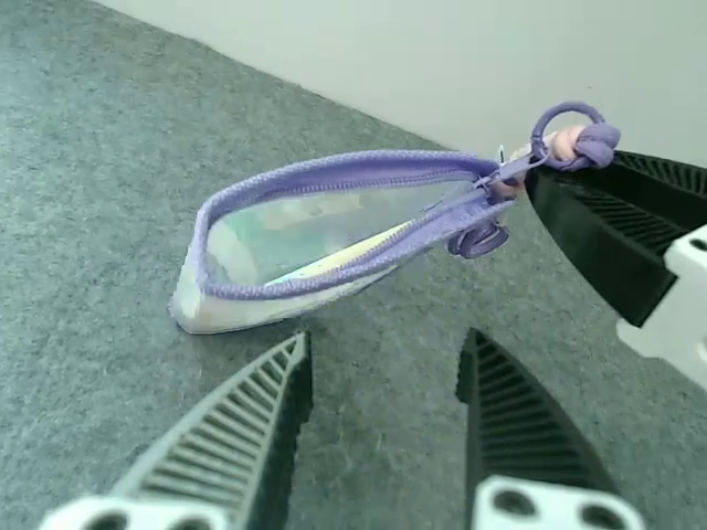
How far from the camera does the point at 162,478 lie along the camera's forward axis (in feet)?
0.269

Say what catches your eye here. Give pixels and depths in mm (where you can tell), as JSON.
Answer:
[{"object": "pouch", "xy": [319, 237]}, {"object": "zipper slider", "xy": [515, 169], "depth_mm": 187}]

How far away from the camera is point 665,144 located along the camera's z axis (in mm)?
586

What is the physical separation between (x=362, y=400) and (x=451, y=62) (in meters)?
0.365

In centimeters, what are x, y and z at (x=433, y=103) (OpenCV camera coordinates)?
(9.1, -18.1, 56.0)

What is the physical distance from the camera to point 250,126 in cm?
47.9

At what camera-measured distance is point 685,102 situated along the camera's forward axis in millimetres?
544

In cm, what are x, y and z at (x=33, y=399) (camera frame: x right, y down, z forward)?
(-17.5, 7.4, 27.5)

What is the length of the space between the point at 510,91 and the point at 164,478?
554 mm

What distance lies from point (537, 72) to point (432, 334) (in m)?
0.310

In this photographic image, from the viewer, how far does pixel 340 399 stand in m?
0.350

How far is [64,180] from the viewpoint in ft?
1.190

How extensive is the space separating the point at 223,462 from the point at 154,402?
0.780 ft

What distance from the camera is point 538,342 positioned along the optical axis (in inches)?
18.32

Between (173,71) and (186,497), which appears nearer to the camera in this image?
(186,497)

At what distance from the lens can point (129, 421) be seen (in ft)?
0.945

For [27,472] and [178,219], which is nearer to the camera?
[27,472]
